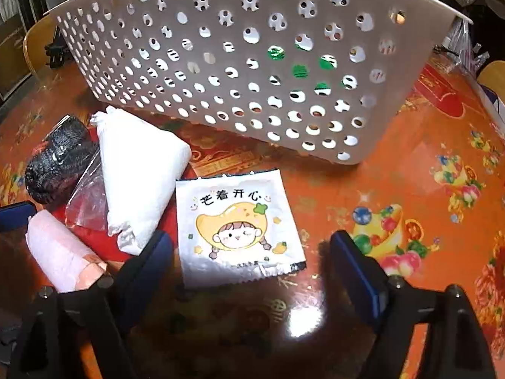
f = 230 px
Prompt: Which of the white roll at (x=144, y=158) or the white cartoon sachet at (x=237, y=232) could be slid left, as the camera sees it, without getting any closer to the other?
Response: The white roll.

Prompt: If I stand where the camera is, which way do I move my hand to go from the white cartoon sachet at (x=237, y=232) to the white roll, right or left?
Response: Left.

